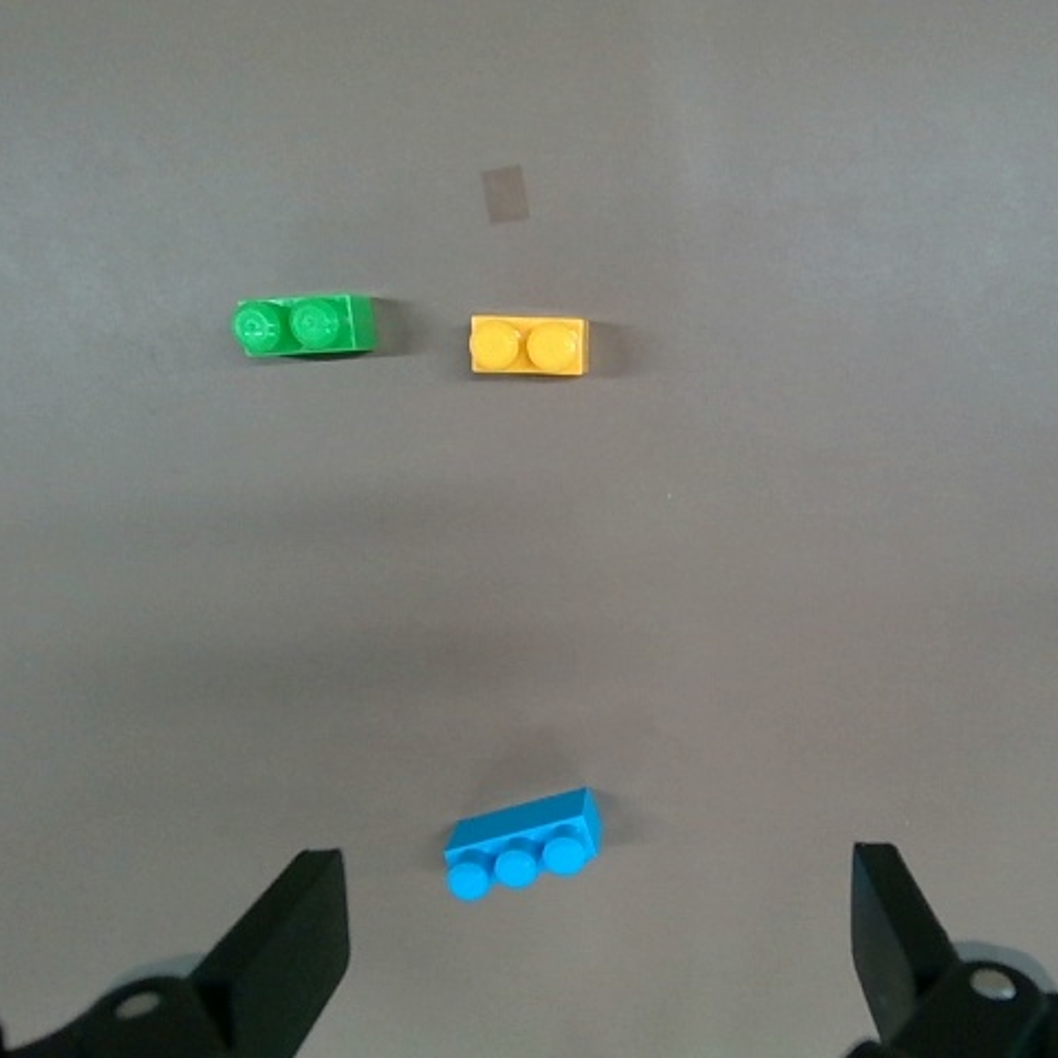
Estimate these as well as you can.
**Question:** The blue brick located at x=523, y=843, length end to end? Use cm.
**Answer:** 10.2 cm.

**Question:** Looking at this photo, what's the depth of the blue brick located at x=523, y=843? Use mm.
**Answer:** 548 mm.

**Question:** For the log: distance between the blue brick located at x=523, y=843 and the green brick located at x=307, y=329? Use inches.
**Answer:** 13.3 in.

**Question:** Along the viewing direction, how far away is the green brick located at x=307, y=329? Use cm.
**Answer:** 45.6 cm.

